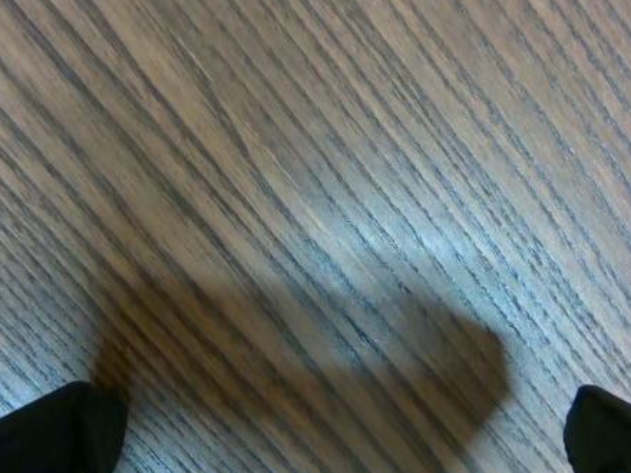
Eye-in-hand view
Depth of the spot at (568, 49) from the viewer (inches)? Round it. The spot at (568, 49) sits about 4 in away.
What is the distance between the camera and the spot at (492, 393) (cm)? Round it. Maybe 11 cm.
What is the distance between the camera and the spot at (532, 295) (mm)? That's 109 mm.
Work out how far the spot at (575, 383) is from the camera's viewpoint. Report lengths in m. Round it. 0.11 m from the camera.
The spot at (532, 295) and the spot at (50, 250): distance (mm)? That's roughly 106 mm.
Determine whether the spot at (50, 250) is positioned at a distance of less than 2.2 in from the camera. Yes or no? no
